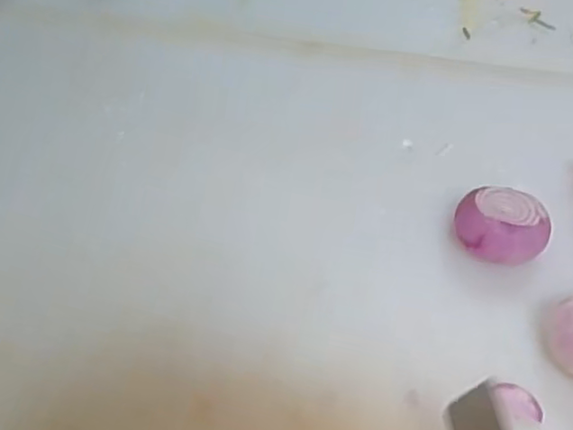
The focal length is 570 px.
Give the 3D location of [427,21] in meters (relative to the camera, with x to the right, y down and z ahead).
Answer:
(0.210, -0.293, 0.862)

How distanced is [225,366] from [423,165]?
34.7 centimetres

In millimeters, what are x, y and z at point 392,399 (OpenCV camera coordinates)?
(92, 164, 534)

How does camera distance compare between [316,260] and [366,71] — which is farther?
[366,71]

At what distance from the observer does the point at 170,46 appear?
820mm

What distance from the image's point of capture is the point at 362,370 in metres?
0.55

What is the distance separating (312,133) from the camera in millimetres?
730

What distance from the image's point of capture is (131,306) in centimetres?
56.7

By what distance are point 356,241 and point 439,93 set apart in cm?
24.9

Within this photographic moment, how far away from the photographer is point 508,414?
1.735ft

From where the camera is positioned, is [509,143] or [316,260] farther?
[509,143]

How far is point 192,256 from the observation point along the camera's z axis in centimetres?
61.4

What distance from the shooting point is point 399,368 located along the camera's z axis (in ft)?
1.83

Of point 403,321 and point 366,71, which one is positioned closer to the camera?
point 403,321

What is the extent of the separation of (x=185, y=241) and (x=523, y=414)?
1.180 ft

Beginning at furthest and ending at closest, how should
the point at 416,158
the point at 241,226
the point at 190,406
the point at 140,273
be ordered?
1. the point at 416,158
2. the point at 241,226
3. the point at 140,273
4. the point at 190,406

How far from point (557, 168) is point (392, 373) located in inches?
13.10

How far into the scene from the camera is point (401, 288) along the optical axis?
24.53 inches

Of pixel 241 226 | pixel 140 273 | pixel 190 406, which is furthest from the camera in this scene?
pixel 241 226

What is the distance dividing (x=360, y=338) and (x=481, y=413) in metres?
0.17

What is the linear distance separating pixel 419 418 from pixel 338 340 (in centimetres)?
9.7

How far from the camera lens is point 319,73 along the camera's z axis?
784 mm

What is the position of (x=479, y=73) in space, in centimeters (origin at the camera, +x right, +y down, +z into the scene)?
(25.9, -19.3, 78.9)
